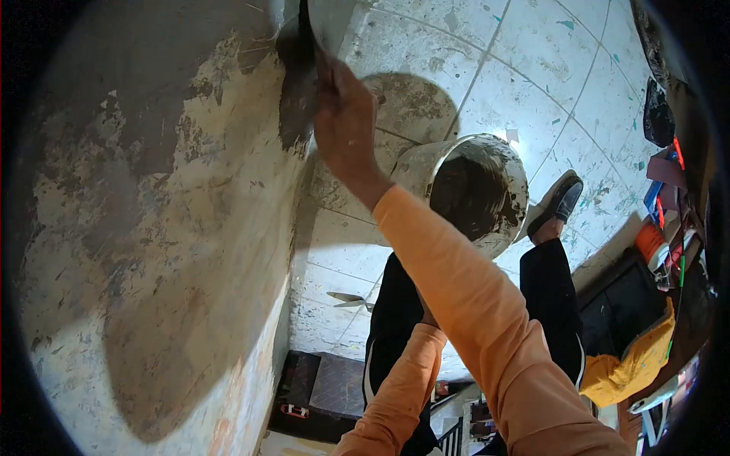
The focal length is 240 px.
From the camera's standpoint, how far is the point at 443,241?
8.87 inches

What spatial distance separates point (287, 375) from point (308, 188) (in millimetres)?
1720

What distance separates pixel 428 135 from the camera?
54.3cm

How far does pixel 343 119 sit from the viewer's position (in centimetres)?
22.3

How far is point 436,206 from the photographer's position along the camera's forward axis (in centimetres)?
60.1

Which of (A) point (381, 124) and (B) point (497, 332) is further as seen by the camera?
(A) point (381, 124)

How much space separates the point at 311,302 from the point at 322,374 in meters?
0.917

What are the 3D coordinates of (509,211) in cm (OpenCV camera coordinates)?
(30.1, -4.5, 42.9)

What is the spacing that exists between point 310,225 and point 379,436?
66.3 cm

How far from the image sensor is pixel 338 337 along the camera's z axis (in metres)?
1.432

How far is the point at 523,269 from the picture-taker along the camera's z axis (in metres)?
0.618

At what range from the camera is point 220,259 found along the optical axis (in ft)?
0.820

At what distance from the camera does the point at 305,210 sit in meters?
0.746

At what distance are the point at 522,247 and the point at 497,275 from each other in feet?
2.191

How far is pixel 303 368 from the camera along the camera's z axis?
1679 millimetres

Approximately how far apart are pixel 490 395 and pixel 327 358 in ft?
5.969

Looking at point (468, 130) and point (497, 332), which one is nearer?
point (497, 332)

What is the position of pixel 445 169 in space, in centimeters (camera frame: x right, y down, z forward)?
(20.0, -16.2, 56.3)

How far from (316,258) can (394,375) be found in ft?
2.106

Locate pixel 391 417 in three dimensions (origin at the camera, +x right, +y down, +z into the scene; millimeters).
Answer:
(38, 285, 277)
